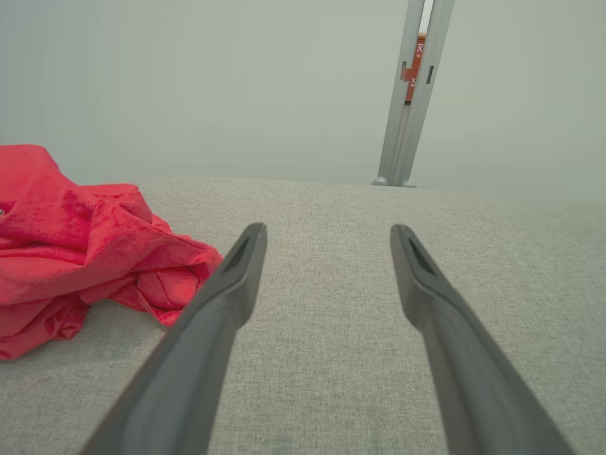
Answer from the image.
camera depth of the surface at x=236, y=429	17.3cm.
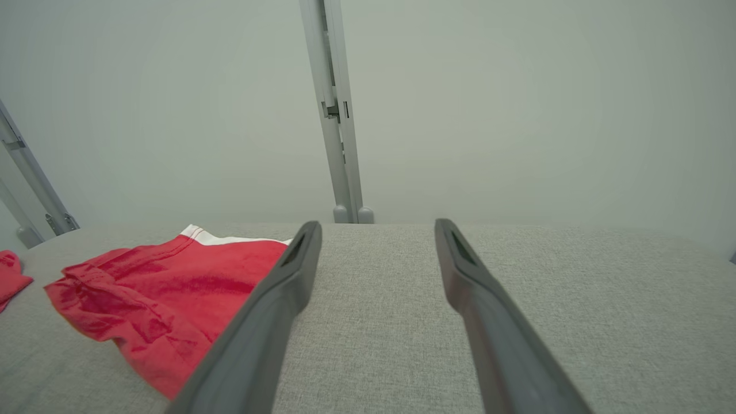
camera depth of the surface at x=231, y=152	73.4cm.
